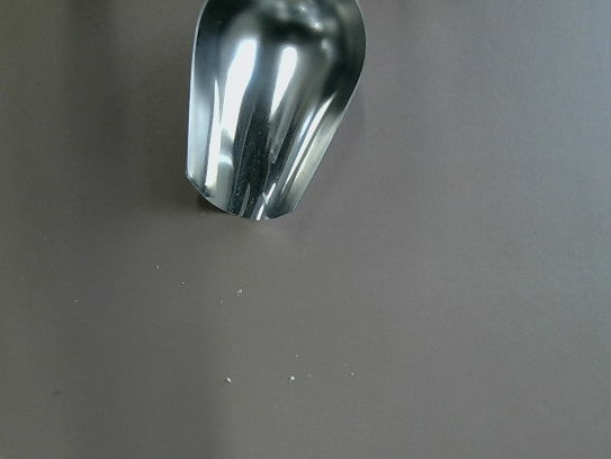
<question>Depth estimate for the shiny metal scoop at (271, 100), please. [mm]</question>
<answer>Depth: 311 mm.</answer>
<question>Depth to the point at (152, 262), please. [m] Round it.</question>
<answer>Roughly 0.32 m.</answer>
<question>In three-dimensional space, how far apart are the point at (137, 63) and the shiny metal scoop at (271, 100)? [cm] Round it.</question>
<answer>Straight line: 9 cm.</answer>
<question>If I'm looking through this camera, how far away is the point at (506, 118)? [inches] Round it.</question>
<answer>The camera is 13 in from the point at (506, 118).</answer>
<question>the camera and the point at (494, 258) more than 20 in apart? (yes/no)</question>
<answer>no</answer>
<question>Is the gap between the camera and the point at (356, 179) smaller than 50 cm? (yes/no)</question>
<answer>yes</answer>
